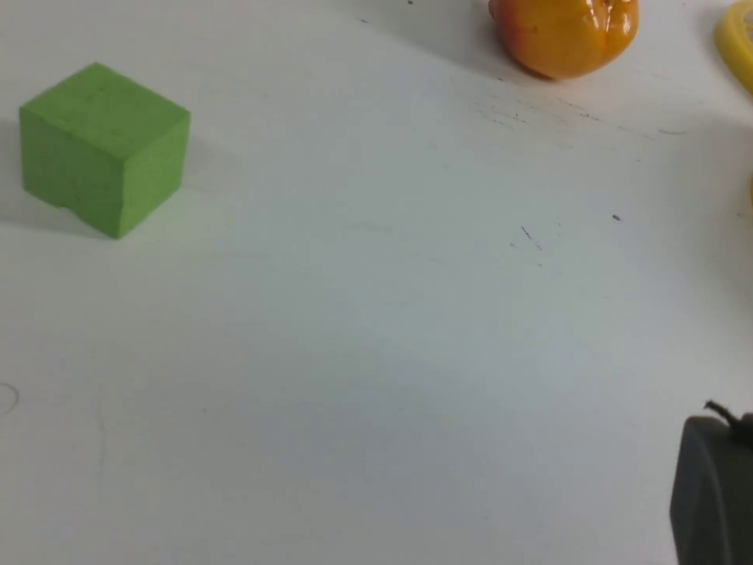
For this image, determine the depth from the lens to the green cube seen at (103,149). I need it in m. ~0.208 m.
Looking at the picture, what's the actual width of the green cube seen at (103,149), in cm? ~5.5 cm.
